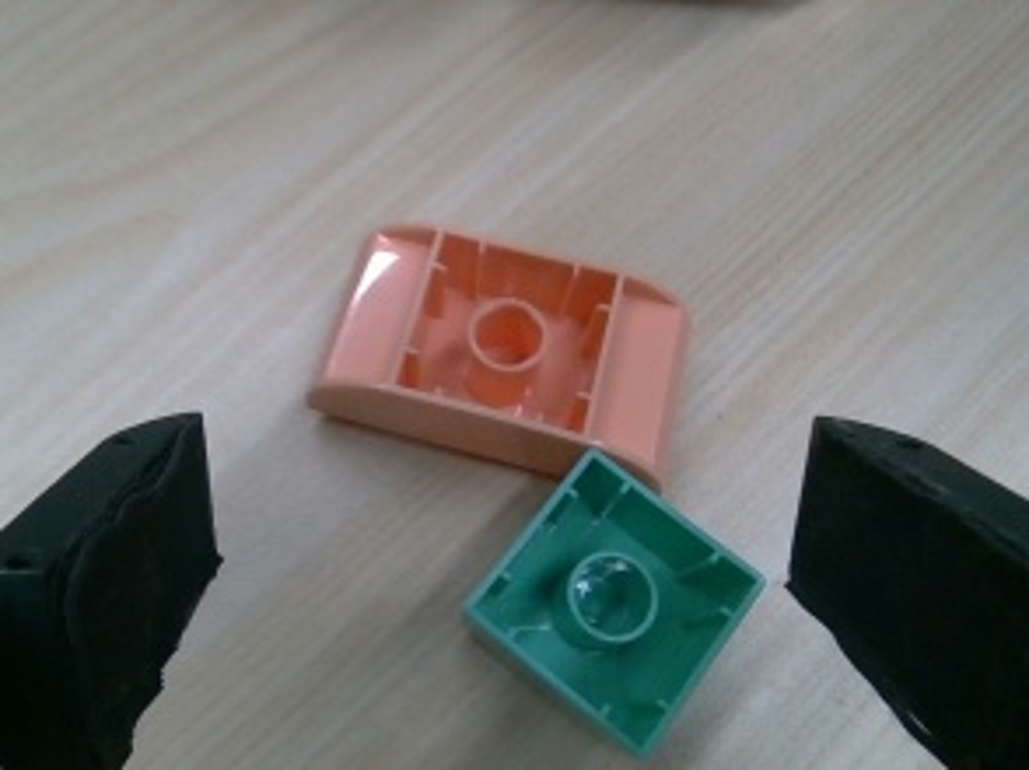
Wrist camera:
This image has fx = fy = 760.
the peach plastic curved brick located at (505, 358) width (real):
0.035 m
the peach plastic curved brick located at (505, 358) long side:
0.057 m
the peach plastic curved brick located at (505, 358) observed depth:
0.130 m
